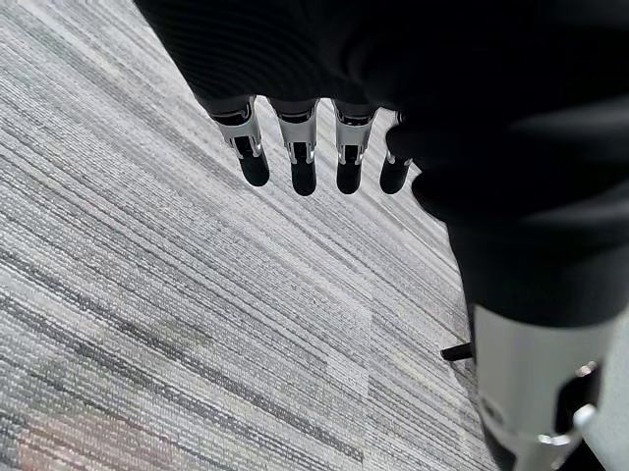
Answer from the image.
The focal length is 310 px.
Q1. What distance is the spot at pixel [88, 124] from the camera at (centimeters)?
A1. 36.8 cm

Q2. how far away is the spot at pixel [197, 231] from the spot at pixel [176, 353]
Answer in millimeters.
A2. 156 mm

